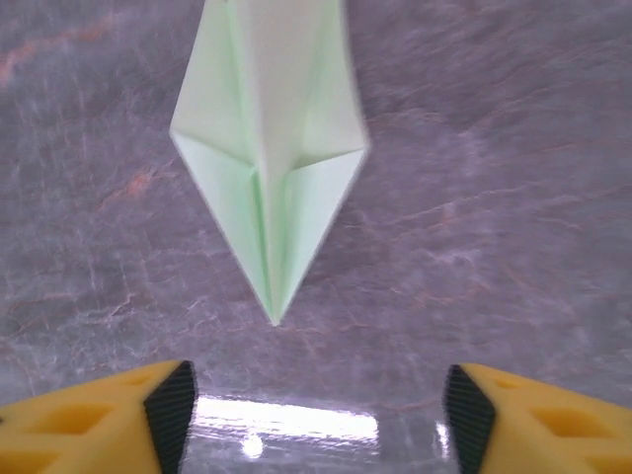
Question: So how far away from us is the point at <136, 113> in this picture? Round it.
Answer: Around 0.24 m.

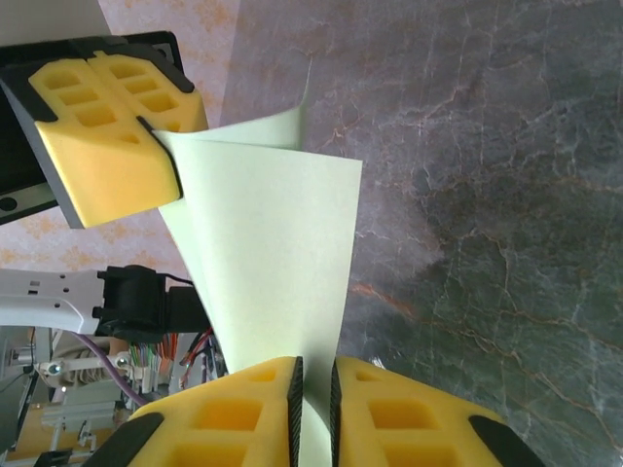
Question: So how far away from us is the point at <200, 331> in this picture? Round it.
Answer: Around 0.50 m.

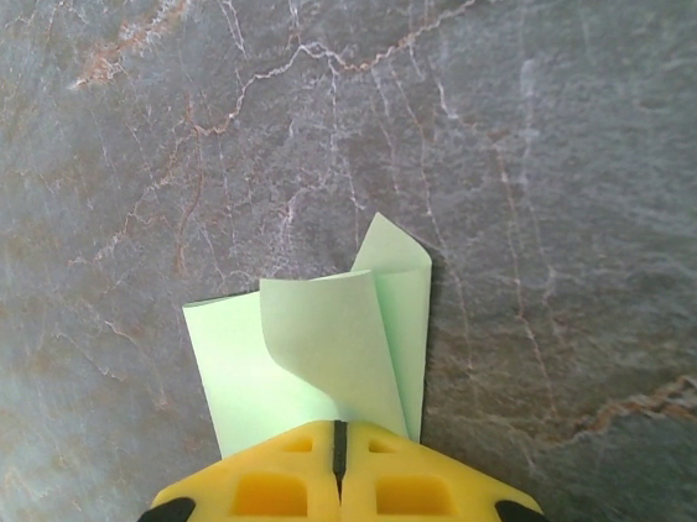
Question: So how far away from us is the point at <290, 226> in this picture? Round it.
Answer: Around 0.09 m.

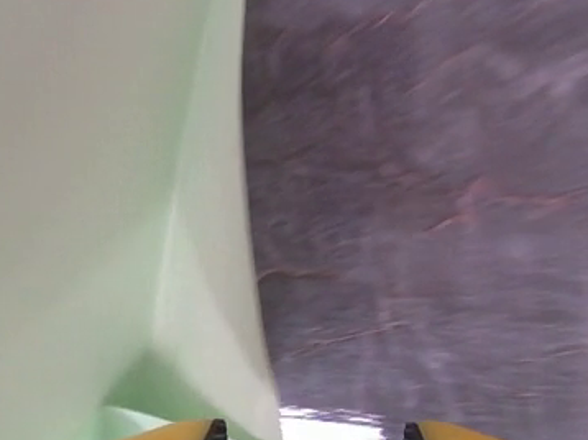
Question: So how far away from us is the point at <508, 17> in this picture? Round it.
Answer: Around 0.13 m.

